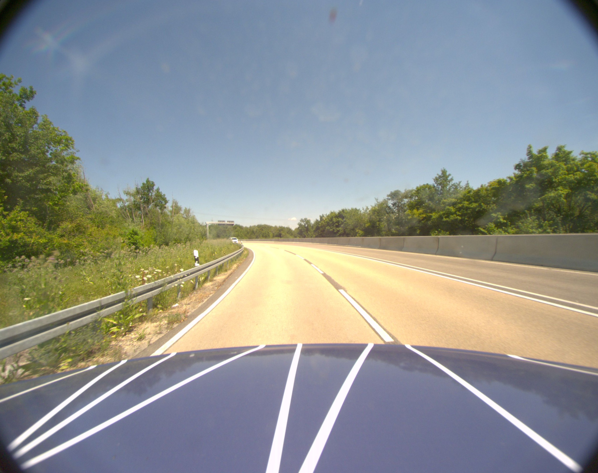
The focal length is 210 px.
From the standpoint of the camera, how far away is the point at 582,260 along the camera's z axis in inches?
270

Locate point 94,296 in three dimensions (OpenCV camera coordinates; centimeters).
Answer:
(-543, 152, 555)

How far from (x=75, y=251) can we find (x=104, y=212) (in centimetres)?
1104

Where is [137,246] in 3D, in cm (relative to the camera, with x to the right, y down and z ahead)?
(-1463, 70, 1884)

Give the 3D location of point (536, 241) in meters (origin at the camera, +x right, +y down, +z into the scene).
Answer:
(9.19, 0.11, 8.17)

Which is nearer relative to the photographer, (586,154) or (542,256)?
(542,256)

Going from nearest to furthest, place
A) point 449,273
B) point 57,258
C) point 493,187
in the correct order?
1. point 449,273
2. point 57,258
3. point 493,187

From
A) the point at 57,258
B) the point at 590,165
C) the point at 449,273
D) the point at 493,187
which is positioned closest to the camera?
the point at 449,273

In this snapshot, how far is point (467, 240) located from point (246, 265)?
12.8 metres

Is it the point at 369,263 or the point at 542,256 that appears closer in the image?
the point at 542,256

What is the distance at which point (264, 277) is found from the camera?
9304mm

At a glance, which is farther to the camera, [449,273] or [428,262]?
[428,262]

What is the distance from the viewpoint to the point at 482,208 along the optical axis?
18.9 meters

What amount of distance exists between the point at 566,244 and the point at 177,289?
41.3 ft

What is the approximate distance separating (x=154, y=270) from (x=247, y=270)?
4.49 metres

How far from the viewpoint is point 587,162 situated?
1498cm

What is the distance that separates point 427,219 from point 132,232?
31378mm

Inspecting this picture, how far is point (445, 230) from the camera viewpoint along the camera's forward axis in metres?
22.0

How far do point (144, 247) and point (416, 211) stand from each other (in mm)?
29911

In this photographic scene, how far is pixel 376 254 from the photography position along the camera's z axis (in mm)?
15706

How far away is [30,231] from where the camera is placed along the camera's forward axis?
938 centimetres

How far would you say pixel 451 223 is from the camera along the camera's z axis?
2120 centimetres

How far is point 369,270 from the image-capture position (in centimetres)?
951
